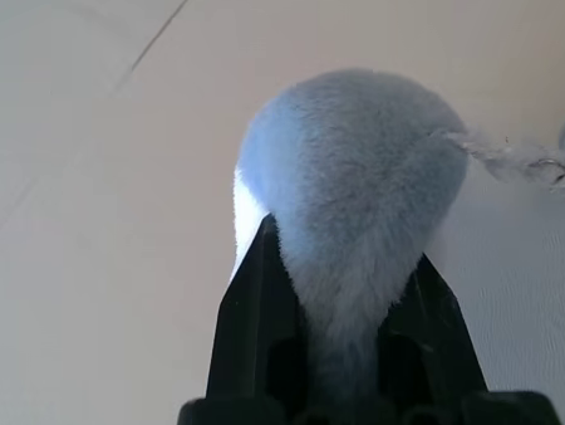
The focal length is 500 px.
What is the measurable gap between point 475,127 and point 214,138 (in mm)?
129

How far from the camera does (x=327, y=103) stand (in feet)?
0.35

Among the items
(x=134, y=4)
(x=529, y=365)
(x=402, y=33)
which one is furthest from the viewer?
(x=134, y=4)

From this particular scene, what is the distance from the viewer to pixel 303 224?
0.317 feet

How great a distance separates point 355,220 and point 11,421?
240 millimetres

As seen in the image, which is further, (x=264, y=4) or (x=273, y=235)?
(x=264, y=4)

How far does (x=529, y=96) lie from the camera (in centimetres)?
17.3

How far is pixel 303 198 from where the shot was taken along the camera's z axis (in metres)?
0.10

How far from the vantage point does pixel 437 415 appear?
0.06 m

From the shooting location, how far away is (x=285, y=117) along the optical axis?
0.11 metres

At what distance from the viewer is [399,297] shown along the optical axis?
8.7 centimetres

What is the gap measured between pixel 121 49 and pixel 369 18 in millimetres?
191

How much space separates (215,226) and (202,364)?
0.06 meters

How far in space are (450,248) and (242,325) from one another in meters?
0.11

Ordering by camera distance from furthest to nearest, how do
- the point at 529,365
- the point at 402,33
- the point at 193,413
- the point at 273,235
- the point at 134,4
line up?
1. the point at 134,4
2. the point at 402,33
3. the point at 529,365
4. the point at 273,235
5. the point at 193,413

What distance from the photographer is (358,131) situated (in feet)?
0.34

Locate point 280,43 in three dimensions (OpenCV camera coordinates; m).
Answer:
(-0.001, -0.088, 0.257)

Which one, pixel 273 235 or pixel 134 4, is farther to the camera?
pixel 134 4

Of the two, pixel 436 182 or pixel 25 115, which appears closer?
pixel 436 182

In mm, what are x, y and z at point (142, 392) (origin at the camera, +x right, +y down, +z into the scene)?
(-59, 77, 214)

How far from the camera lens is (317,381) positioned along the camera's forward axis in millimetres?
85

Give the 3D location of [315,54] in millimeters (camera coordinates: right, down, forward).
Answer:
(16, -77, 240)
